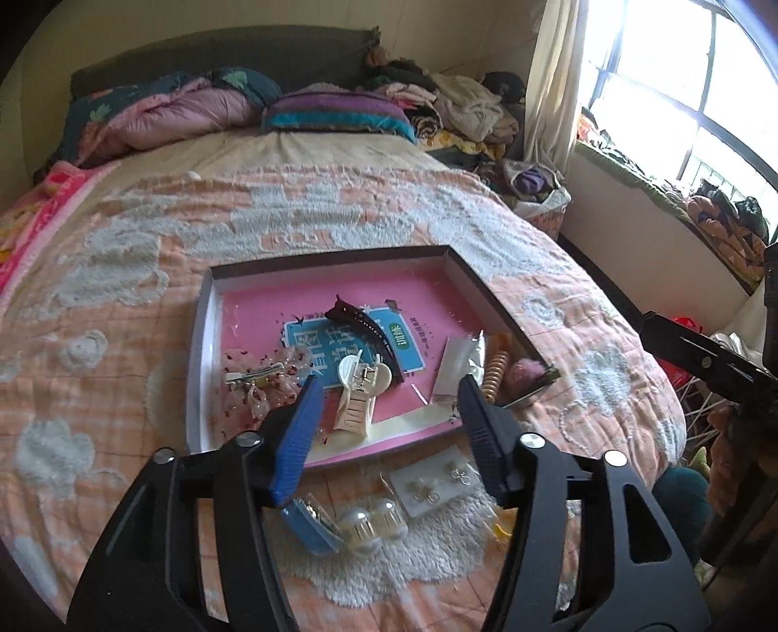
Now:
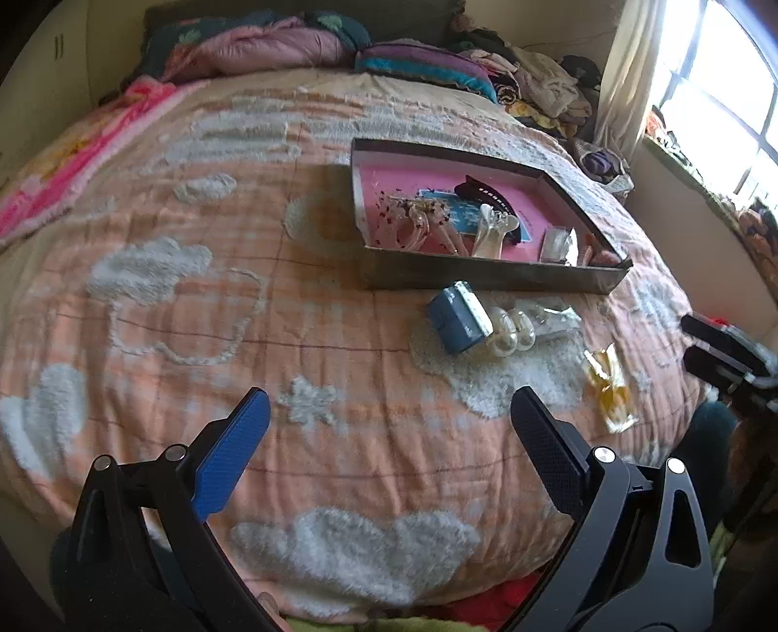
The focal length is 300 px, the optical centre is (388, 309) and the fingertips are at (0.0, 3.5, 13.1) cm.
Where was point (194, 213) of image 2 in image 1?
[77, 387]
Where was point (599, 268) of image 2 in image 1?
[506, 405]
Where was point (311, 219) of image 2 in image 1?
[167, 399]
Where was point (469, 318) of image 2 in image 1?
[315, 535]
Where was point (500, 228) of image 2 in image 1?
[365, 390]
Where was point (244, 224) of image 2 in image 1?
[114, 409]
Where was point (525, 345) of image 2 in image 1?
[395, 538]
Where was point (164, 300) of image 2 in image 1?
[69, 499]
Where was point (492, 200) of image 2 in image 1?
[369, 331]
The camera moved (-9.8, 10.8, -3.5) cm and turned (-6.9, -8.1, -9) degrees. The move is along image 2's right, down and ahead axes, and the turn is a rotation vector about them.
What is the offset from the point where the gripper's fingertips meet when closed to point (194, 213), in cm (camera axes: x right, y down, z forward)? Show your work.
Match in image 1: (77, 387)
Lens distortion: too large to triangulate
Depth by eye ≈ 25.1 cm
Right of the camera ≈ -19.9 cm
Down from the camera ≈ -9.9 cm
Offset = (right, down, depth) − fingertips = (-19.9, -9.9, 25.1) − (0.0, 3.5, 13.1) = (-19.9, -13.4, 12.0) cm
Between the fingers? no
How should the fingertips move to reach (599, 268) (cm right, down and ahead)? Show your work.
Match in image 1: (506, 405)
Lens distortion: too large to triangulate
Depth by eye ≈ 24.4 cm
Right of the camera ≈ 21.2 cm
Down from the camera ≈ -4.1 cm
Offset = (right, down, depth) − fingertips = (21.2, -4.1, 24.4) − (0.0, 3.5, 13.1) = (21.2, -7.6, 11.3) cm
Between the fingers? no
